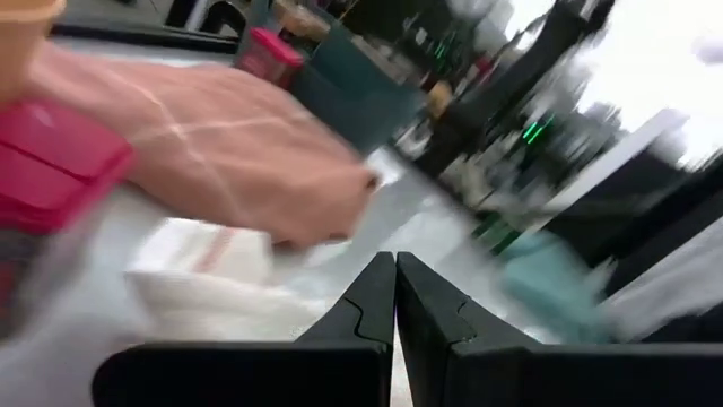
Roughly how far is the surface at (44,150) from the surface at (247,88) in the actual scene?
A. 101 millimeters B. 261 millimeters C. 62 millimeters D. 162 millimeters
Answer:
B
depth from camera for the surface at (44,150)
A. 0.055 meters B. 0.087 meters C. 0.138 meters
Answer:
C
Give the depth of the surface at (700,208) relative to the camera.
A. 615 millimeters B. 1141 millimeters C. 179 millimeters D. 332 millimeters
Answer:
A
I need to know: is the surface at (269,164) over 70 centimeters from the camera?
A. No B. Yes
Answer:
A
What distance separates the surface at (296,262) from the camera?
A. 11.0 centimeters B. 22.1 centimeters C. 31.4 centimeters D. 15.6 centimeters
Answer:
C
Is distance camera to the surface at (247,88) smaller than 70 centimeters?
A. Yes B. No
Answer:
A
